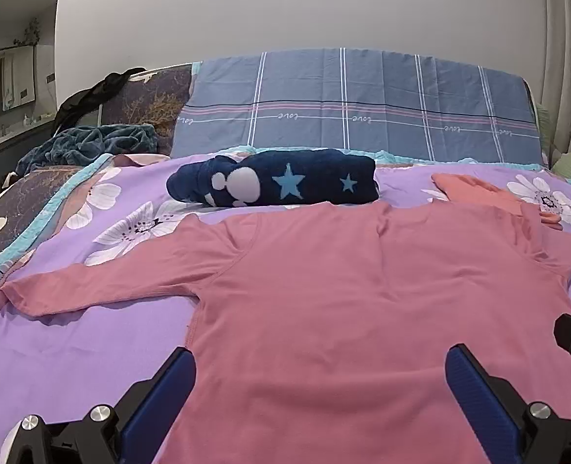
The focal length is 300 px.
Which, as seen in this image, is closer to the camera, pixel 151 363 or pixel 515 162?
pixel 151 363

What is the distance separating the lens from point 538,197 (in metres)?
0.56

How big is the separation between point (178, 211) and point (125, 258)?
0.570 ft

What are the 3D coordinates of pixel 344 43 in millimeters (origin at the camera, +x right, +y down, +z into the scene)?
(222, -811, 1084)

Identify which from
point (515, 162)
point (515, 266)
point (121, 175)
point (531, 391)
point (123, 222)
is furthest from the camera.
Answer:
point (515, 162)

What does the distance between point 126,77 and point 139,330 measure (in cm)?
128.0

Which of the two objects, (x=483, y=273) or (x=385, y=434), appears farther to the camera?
(x=483, y=273)

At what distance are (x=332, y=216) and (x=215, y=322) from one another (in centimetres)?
22.2

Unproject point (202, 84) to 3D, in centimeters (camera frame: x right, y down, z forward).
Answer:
(-32.9, -56.7, 103.4)

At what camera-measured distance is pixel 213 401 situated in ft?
0.59

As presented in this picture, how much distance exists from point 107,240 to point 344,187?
401 mm

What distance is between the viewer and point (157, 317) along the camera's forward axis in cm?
26.3

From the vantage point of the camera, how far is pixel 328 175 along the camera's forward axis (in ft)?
1.50

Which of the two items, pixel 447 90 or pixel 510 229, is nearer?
pixel 510 229

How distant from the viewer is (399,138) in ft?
3.13

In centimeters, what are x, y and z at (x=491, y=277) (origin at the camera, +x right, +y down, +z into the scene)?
(22.2, 4.5, 26.9)

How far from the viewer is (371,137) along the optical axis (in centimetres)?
95.1

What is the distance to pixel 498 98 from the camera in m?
0.95

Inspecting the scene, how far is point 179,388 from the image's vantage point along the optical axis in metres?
0.09

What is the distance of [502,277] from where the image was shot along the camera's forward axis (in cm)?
26.4

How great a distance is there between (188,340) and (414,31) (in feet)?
4.70

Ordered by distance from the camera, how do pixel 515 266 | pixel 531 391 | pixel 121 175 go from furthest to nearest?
pixel 121 175, pixel 515 266, pixel 531 391

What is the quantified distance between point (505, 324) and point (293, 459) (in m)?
0.21
